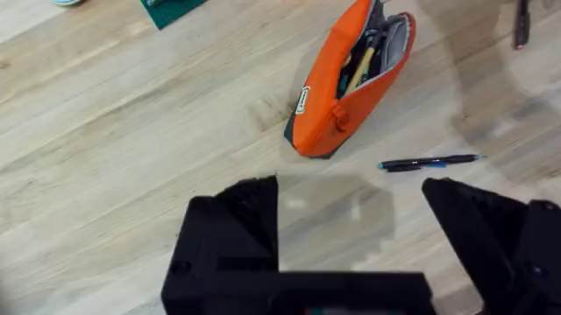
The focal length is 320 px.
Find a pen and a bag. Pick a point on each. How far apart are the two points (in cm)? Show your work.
Pen: at (430, 162), depth ≈ 44.9 cm
Bag: at (337, 87), depth ≈ 41.2 cm
Difference across the image ≈ 16.8 cm
Depth difference = 44.9 − 41.2 = 3.7 cm
Total distance = √(difference across the image² + depth difference²) = √(16.8² + 3.7²) = 17.2 cm
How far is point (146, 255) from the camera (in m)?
0.457
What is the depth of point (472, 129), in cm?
45.8
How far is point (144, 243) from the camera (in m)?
0.459
